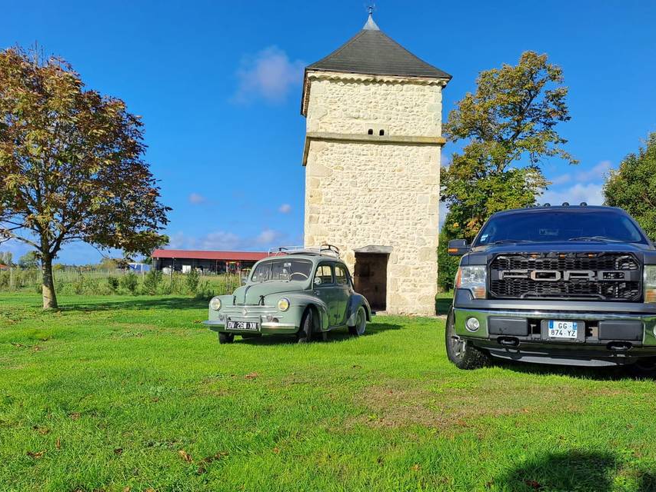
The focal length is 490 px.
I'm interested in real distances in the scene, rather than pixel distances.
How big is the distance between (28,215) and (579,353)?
15.5m

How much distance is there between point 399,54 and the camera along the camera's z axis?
19469 mm

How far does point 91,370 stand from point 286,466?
3.98 m

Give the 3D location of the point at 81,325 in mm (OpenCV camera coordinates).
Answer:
(-5815, 1883, 11896)

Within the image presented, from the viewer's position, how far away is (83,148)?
51.6ft

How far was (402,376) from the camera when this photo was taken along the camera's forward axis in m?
5.71

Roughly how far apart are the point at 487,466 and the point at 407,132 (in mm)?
16229

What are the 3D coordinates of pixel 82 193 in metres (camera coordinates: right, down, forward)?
(-7.60, -1.63, 15.59)

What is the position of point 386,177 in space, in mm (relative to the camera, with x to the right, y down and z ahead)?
(2136, -2506, 17958)

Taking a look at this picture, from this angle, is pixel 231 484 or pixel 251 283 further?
pixel 251 283

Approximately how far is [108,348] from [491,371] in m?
5.91

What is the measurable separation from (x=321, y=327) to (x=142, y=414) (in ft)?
16.7

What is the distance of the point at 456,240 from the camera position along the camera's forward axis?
6.59 meters

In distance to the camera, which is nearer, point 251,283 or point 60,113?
point 251,283

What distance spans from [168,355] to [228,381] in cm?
229

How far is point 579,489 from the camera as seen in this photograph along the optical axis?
2627 millimetres

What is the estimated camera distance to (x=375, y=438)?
3.41 meters

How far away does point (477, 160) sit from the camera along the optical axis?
2582 centimetres

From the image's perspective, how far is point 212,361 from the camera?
672 centimetres

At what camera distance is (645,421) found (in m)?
3.78

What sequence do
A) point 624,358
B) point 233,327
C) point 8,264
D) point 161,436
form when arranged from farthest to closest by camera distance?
1. point 8,264
2. point 233,327
3. point 624,358
4. point 161,436

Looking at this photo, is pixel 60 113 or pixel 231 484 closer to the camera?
pixel 231 484

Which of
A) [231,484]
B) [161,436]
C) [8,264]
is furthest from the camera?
[8,264]
